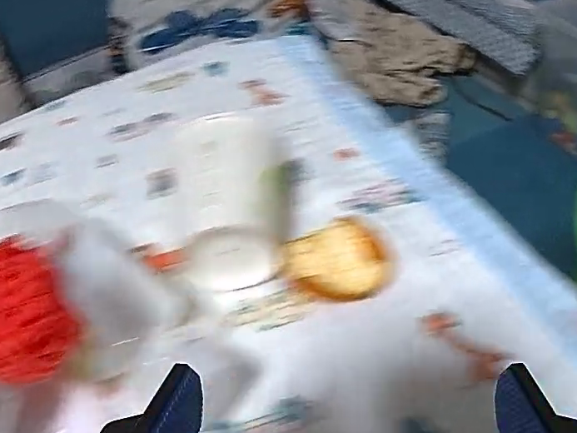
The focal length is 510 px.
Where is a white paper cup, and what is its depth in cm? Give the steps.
Location: (228, 156)
Endpoints: (222, 114), (243, 288)
Size in pixels = sqrt((243 - 222)^2 + (288 - 114)^2) = 175 px
True size: about 10.0 cm
Distance = focal length * true size / size in pixels = 510 * 10.0 / 175 = 29.1 cm
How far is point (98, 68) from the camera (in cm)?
102.9
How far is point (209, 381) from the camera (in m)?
0.24
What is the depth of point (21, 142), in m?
0.39
